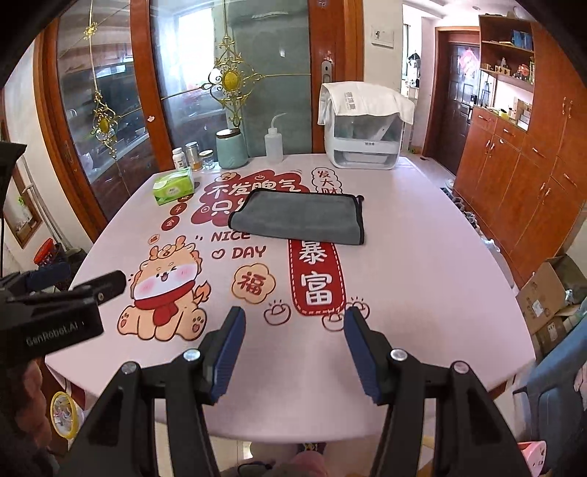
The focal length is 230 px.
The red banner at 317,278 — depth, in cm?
40.7cm.
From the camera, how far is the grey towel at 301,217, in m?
0.515m.
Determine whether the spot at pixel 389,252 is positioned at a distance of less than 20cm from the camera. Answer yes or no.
No.
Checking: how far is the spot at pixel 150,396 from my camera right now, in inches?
2.5in.
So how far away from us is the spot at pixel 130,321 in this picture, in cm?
34.1cm.
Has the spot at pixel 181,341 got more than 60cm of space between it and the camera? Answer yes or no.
No.
